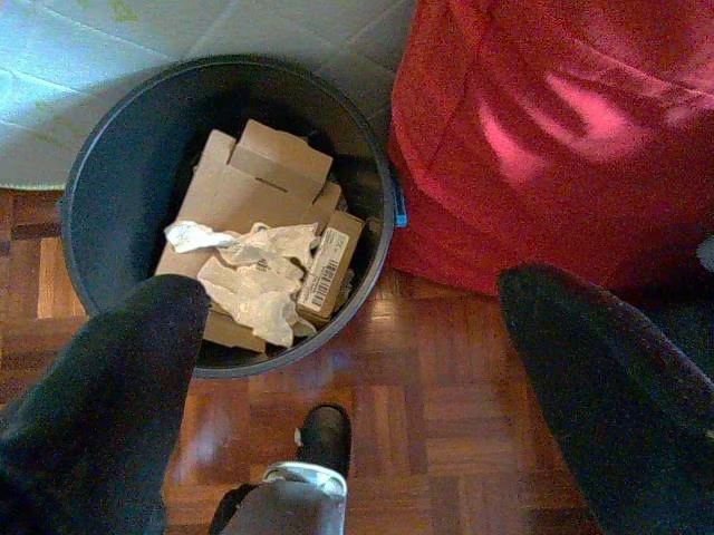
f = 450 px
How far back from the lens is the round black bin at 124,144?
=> 455 millimetres.
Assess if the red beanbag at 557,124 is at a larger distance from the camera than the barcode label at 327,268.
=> Nope.
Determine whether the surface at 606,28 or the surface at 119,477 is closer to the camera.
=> The surface at 119,477.
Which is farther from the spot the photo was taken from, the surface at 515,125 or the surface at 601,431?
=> The surface at 515,125.
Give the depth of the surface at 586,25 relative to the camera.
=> 206 millimetres.
